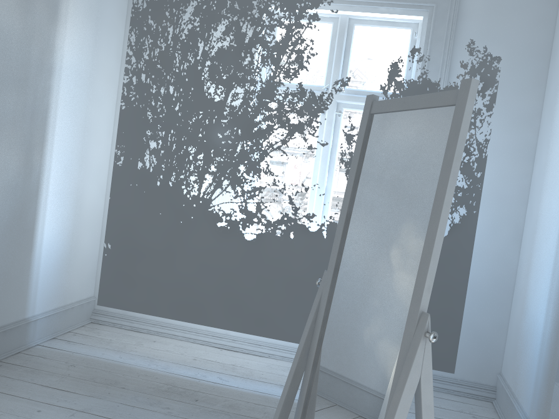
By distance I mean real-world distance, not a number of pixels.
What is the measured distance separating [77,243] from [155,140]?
3.13ft

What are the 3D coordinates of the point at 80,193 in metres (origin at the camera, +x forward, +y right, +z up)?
(3.65, -1.31, 0.10)

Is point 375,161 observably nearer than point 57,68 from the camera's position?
Yes

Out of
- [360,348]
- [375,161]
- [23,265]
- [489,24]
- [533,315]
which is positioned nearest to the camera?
[360,348]

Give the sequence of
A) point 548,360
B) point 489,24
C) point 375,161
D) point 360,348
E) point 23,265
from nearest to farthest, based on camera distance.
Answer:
point 360,348 → point 375,161 → point 548,360 → point 23,265 → point 489,24

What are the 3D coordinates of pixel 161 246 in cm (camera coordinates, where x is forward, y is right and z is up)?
(333, -71, -23)

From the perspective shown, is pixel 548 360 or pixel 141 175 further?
pixel 141 175

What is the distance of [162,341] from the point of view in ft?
12.2

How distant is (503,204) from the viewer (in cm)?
342

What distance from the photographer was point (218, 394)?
9.75ft

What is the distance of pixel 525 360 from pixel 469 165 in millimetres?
1080

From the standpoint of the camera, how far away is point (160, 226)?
3323 mm

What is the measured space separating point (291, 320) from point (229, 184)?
0.86 meters

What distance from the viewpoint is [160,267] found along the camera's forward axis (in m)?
3.33

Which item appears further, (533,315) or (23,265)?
(23,265)

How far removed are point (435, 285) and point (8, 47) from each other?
2553 mm

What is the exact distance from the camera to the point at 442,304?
9.85ft

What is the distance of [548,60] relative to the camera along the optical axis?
11.0 feet

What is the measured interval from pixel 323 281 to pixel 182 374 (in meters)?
1.66

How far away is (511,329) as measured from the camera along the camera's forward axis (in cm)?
334

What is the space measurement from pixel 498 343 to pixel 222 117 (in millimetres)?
2188

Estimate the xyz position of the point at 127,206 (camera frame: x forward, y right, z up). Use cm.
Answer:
(336, -93, 2)

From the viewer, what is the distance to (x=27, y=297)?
3254 mm
